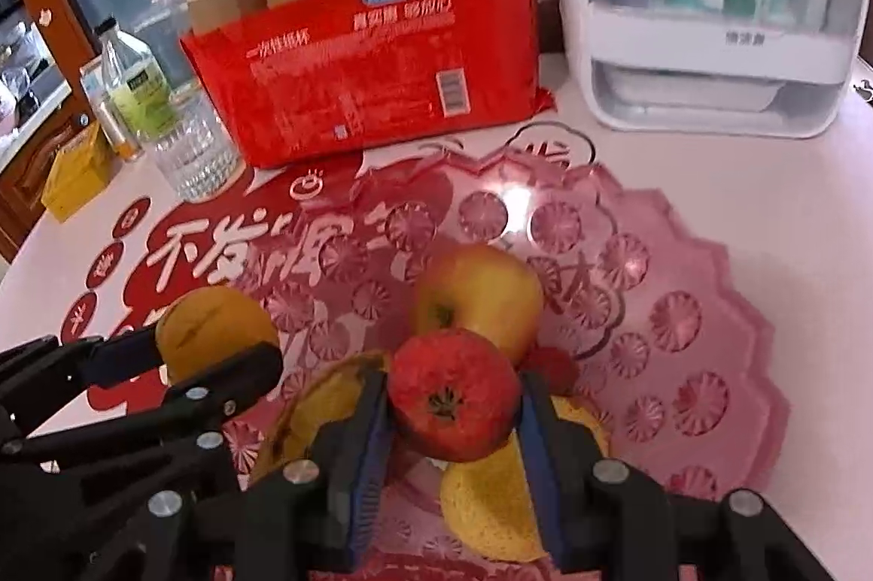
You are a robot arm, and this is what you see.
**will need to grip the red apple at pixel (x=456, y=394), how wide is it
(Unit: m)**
I'd estimate 0.032 m.

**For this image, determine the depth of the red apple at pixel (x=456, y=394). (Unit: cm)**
The red apple at pixel (x=456, y=394) sits about 10.6 cm away.

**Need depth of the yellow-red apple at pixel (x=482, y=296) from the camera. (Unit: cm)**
It's roughly 20.1 cm from the lens.

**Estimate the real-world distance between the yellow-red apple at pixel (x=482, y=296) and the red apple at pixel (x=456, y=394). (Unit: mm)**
Around 96 mm, point to point.

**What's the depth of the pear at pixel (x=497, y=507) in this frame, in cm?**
It's roughly 14.8 cm from the lens.

